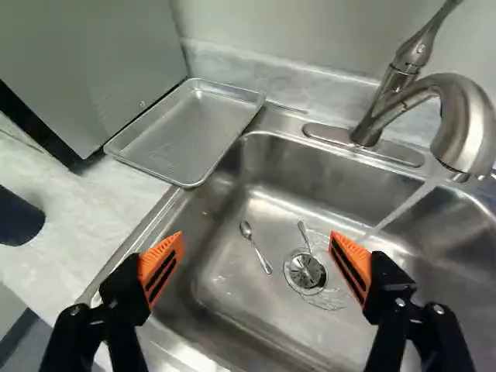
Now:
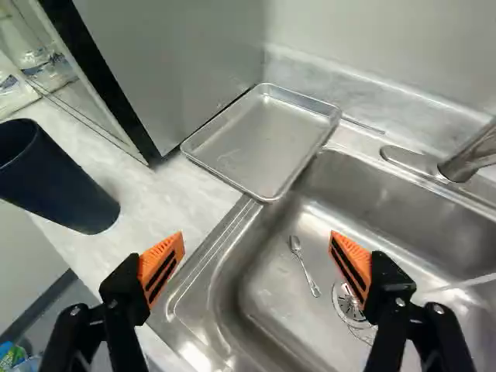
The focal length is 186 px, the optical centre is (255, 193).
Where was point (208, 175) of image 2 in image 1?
[136, 172]
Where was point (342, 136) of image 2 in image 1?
[268, 119]
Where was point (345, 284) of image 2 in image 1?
[297, 259]
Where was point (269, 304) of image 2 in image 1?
[224, 290]
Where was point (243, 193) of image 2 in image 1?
[171, 184]
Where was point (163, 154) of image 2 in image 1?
[84, 158]
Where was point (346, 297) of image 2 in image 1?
[299, 269]
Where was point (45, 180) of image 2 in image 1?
out of view
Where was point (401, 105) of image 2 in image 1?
[315, 84]
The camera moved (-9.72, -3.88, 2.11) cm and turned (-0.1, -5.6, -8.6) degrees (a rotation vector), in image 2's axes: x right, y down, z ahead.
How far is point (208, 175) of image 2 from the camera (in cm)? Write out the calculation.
Match in image 1: (136, 172)
Lens distortion: small
Corrected for the turn = (136, 172) rotated by (0.1, 5.6, 8.6) degrees = (164, 157)
Parallax in x = 164 - 208 = -44 px
Pixels from centre = 164 - 255 = -91 px
Depth = (focal length · move right - pixels from centre · move ahead) / parallax = (186 · (-9.72) - (-91) · 2.11) / (-44) = (-1807.92 - (-192.01)) / (-44) = -1615.91 / (-44) = 36.7 cm
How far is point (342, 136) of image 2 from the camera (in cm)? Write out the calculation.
Match in image 1: (268, 119)
Lens distortion: small
Corrected for the turn = (268, 119) rotated by (0.1, 5.6, 8.6) degrees = (298, 122)
Parallax in x = 298 - 342 = -44 px
Pixels from centre = 298 - 255 = 43 px
Depth = (focal length · move right - pixels from centre · move ahead) / parallax = (186 · (-9.72) - 43 · 2.11) / (-44) = (-1807.92 - 90.73) / (-44) = -1898.65 / (-44) = 43.2 cm
